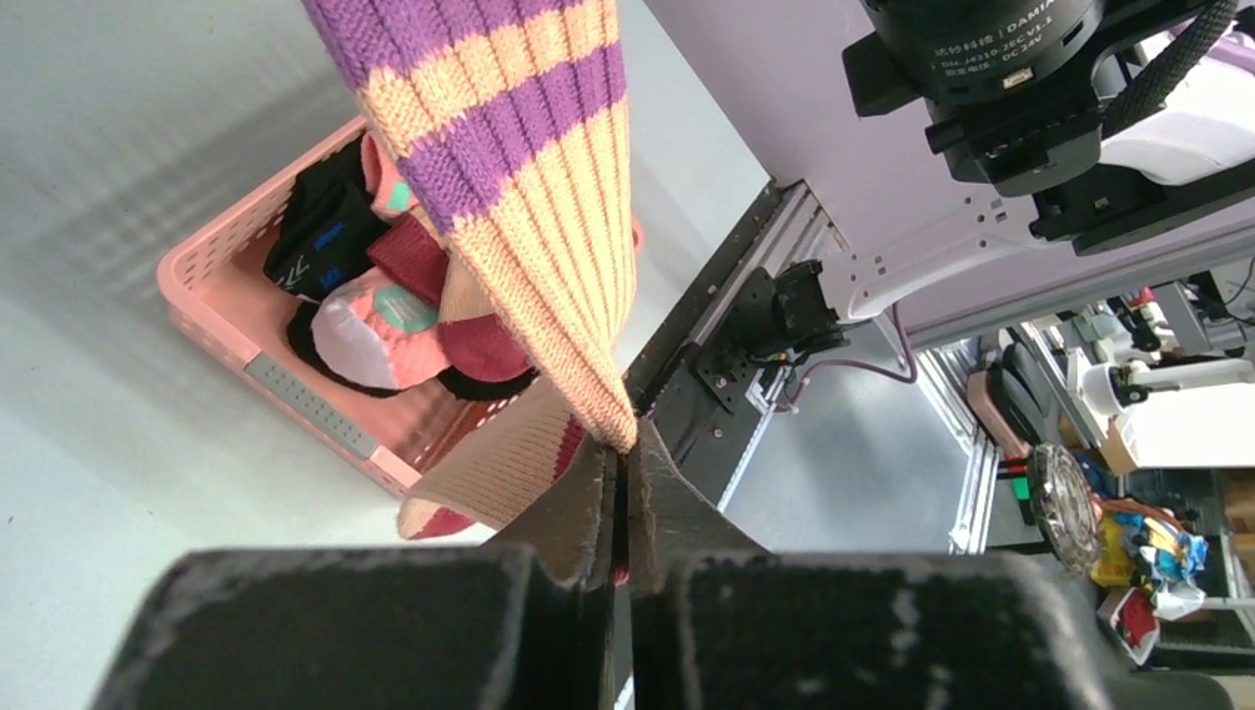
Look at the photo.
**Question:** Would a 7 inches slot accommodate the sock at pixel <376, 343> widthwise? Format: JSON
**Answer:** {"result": true}

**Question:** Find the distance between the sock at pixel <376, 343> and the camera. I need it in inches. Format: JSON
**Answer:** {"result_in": 16}

